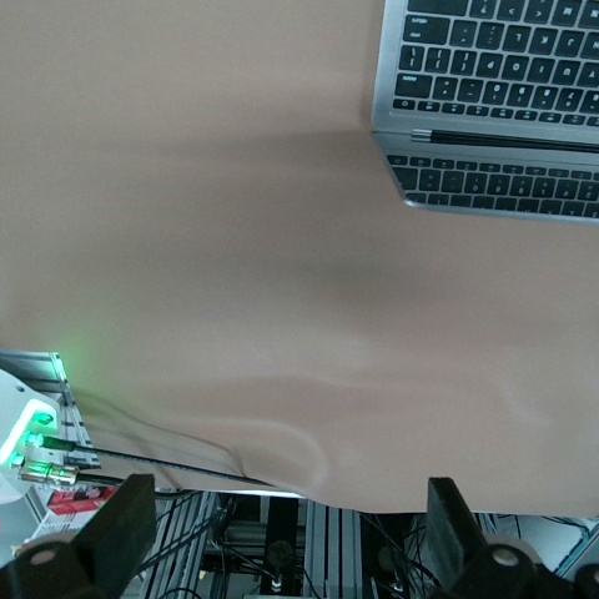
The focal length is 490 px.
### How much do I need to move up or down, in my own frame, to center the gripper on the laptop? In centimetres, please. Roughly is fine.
Looks like 19 cm up.

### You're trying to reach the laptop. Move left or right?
For the laptop, it's right.

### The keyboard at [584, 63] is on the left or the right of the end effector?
Looks like right.

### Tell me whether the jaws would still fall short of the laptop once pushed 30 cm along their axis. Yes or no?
No

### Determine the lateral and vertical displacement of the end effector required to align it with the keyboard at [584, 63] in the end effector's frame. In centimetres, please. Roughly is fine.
It's 20 cm right and 22 cm up in the gripper's frame.

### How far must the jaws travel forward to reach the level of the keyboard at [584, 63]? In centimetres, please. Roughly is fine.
About 20 cm.

